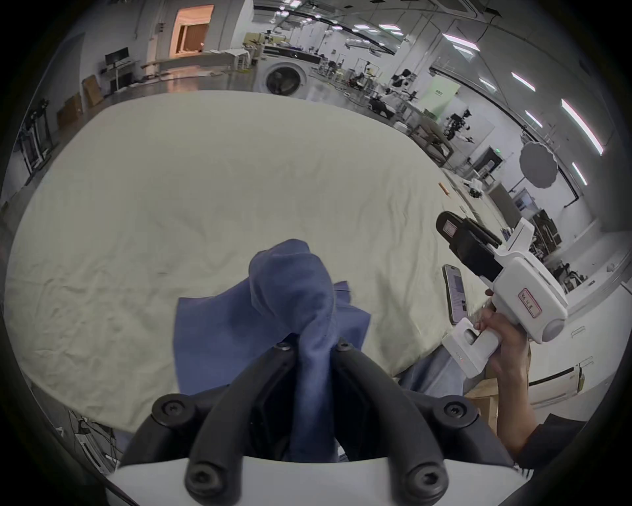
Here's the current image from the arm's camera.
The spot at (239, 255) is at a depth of 26.1 centimeters.
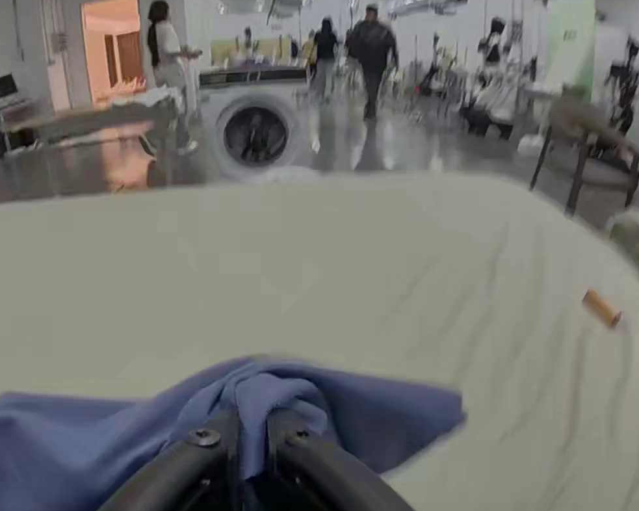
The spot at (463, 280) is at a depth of 57.5 centimeters.
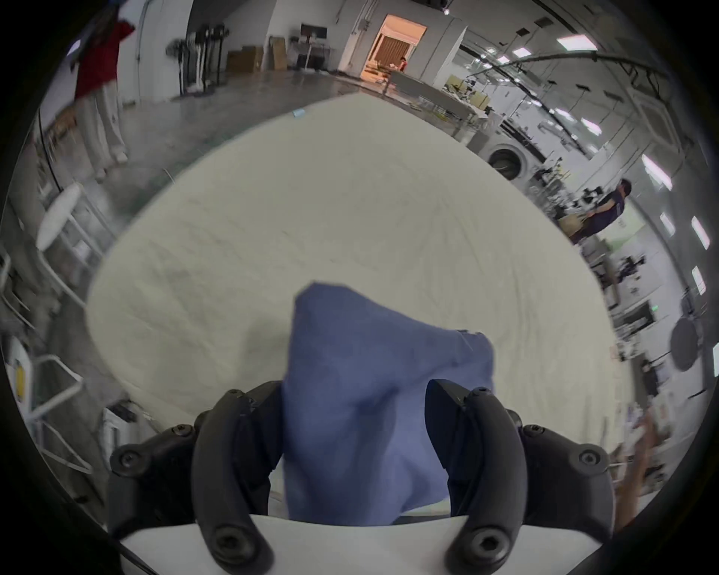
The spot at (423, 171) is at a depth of 41.0 centimeters.
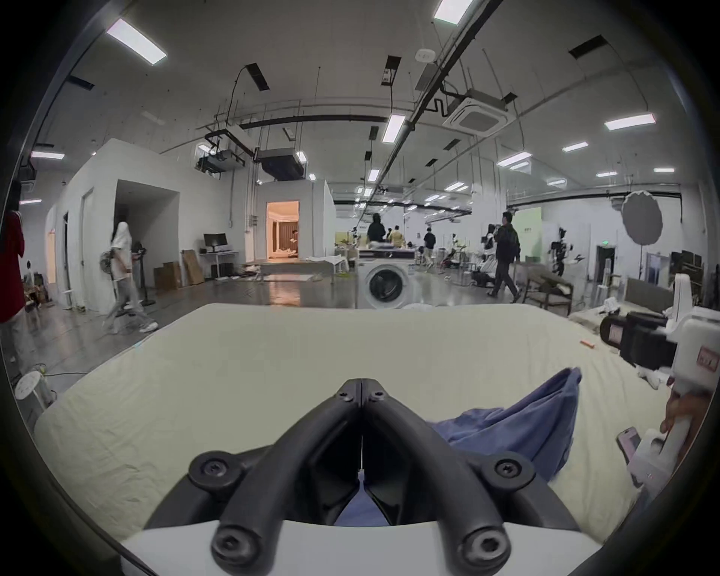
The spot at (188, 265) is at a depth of 406.2 centimeters.
